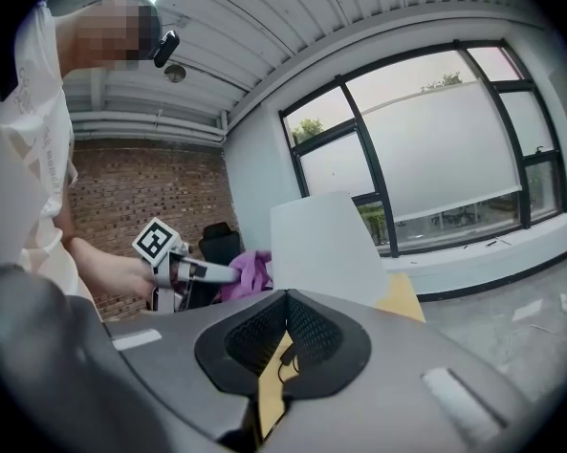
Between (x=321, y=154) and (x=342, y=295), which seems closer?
(x=342, y=295)

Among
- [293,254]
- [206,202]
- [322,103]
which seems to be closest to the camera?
[293,254]

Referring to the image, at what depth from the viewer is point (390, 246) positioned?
4.235ft

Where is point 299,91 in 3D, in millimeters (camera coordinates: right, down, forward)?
(197, -1701, 1389)

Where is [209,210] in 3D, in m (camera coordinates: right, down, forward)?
(-1.081, -0.223, 1.990)

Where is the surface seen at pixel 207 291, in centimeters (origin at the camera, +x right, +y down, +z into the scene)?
(-14.0, 12.3, 24.3)

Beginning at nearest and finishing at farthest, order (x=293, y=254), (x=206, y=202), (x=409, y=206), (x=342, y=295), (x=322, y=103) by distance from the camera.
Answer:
(x=342, y=295) < (x=293, y=254) < (x=409, y=206) < (x=322, y=103) < (x=206, y=202)

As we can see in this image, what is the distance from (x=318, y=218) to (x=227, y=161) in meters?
2.545

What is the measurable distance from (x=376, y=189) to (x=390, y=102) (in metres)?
0.991

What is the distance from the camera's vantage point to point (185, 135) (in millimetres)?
1550

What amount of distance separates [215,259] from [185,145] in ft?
5.626

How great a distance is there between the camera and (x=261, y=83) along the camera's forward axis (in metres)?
1.370

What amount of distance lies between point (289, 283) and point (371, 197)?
1519mm

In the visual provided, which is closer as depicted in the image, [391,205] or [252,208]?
[391,205]

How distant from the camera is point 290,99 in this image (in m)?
1.527

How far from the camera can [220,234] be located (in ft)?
5.578

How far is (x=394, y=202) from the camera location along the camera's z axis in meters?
1.252

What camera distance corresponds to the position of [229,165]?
222.3 cm

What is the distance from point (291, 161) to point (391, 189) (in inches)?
48.78

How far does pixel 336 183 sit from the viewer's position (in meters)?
1.577

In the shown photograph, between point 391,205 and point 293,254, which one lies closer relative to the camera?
point 293,254

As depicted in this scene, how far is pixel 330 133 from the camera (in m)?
1.408

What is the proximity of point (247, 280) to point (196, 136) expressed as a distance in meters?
2.247
